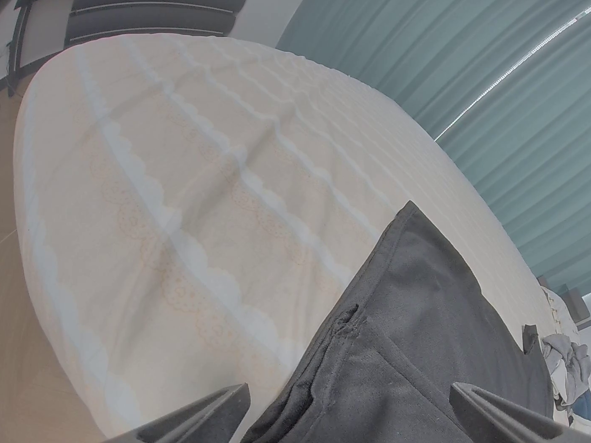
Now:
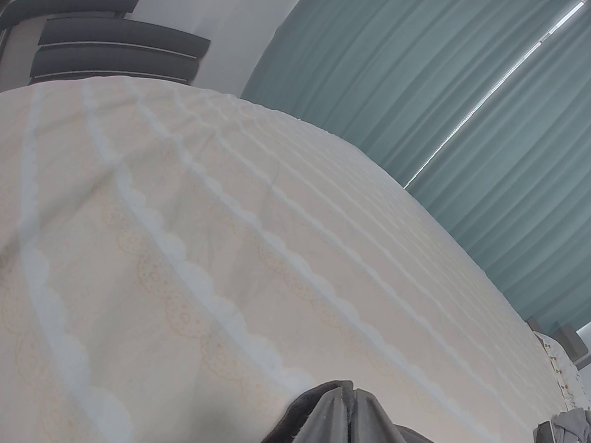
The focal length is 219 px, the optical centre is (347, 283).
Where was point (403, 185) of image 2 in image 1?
[435, 139]
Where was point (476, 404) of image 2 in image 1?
[478, 271]
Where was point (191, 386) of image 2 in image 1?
[365, 197]
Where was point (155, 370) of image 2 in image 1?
[352, 188]
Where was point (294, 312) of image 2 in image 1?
[390, 188]
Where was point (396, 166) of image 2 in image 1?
[428, 120]
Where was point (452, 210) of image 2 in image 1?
[478, 166]
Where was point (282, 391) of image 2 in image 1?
[392, 210]
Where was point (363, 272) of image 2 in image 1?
[414, 184]
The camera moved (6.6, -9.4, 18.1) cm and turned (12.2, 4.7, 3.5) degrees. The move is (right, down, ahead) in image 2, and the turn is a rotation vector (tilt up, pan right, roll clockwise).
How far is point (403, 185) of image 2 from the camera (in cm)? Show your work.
Same point in image 1: (435, 139)
Lens distortion: too large to triangulate
Depth by eye: about 135.7 cm
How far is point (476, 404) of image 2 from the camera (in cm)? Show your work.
Same point in image 1: (478, 271)
Lens distortion: too large to triangulate
Depth by eye: about 20.9 cm
